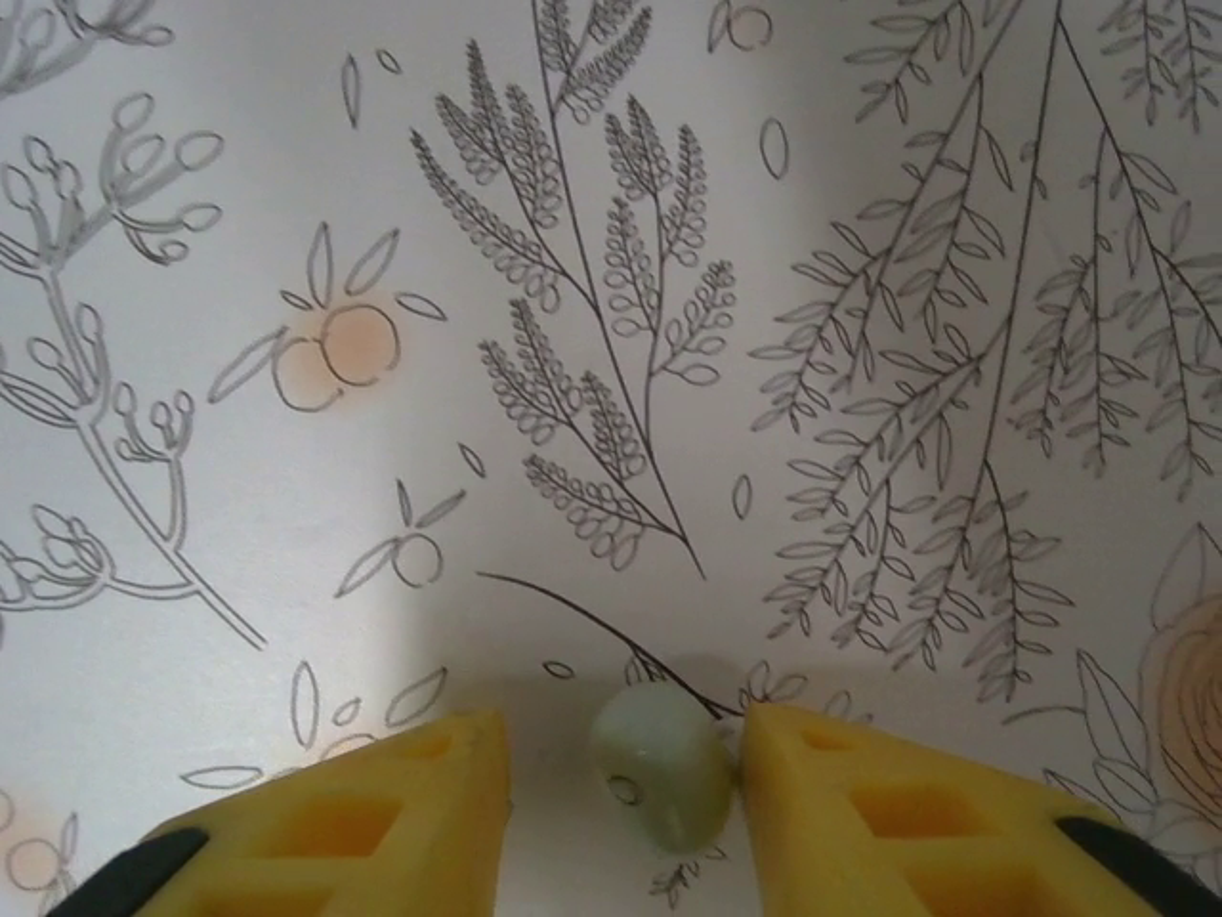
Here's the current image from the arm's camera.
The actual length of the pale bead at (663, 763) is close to 22 millimeters.
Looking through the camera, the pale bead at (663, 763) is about 93 millimeters away.
